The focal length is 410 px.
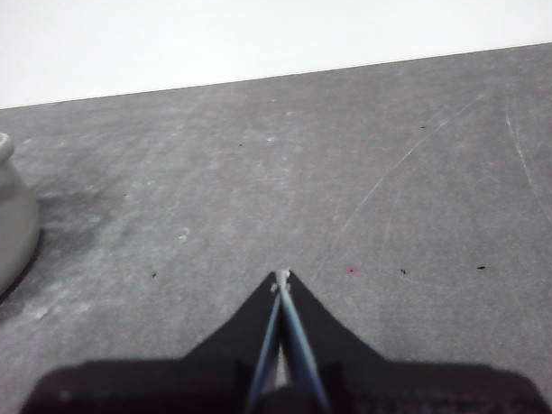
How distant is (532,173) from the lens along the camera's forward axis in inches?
14.38

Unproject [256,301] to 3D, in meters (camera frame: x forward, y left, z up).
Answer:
(0.105, 0.005, -0.024)

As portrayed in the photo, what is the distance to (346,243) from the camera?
326 mm

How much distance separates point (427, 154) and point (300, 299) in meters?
0.359

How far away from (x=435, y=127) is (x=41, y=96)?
29.79 inches

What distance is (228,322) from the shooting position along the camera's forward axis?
3.67 inches

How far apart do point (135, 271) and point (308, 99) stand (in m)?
0.389

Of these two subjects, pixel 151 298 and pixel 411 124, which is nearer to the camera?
pixel 151 298

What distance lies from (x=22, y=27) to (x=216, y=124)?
46.3cm

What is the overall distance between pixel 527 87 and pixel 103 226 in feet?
1.781

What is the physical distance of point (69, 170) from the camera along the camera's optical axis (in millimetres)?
532

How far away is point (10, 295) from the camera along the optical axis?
13.33 inches

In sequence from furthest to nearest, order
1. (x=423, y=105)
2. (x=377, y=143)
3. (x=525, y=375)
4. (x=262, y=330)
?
(x=423, y=105)
(x=377, y=143)
(x=525, y=375)
(x=262, y=330)

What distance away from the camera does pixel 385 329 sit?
0.254 m

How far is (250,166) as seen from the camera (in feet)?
1.524

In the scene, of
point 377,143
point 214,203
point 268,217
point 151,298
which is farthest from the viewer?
point 377,143

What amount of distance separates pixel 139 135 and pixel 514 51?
60.9 centimetres

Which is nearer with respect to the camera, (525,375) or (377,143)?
(525,375)

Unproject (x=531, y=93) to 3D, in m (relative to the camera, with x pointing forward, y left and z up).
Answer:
(0.510, -0.322, 0.144)

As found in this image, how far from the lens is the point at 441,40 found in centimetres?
68.6

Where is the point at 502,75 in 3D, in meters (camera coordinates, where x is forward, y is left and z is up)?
(0.577, -0.323, 0.188)

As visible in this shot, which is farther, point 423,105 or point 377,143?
point 423,105

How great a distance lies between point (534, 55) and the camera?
0.628 meters
